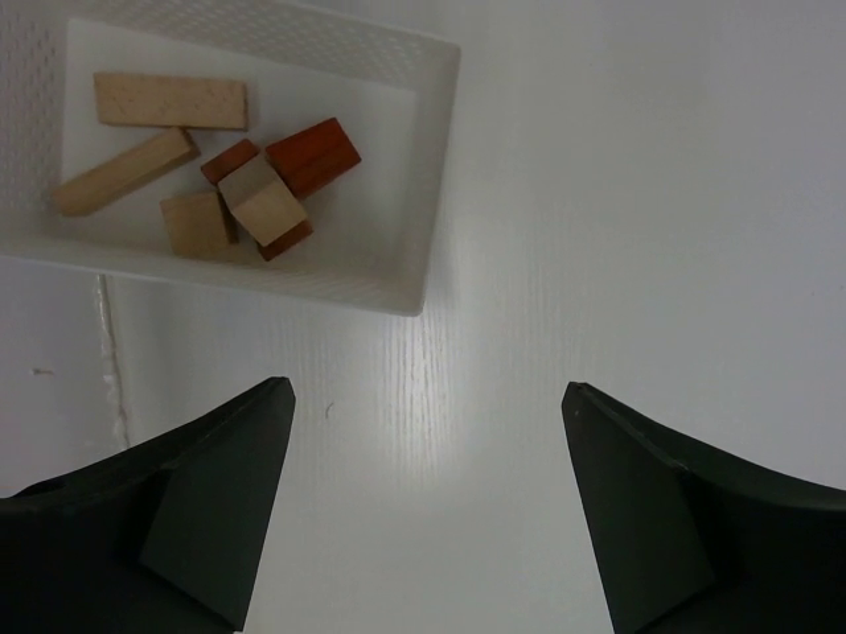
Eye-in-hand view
Operator: Suppose the image is mirrored top-to-bottom; is the red-brown block seen at (304,230) then positioned lower in it than the pale block seen at (130,99)?
[A] yes [B] no
Robot: B
Operator: Going from the bottom of the image toward the top, which do you get to later: the red-brown block seen at (304,230) or the pale block seen at (130,99)?
[A] the red-brown block [B] the pale block
Robot: B
Operator: If the arm on the image's right takes whichever of the two is further right, which does it take, the reddish-brown block seen at (312,157) or the pale block seen at (130,99)?
[A] the reddish-brown block [B] the pale block
Robot: A
Operator: Which side of the pale block seen at (130,99) is the inner side, facing the red-brown block seen at (304,230), in the image, left or right?
[A] right [B] left
Robot: A
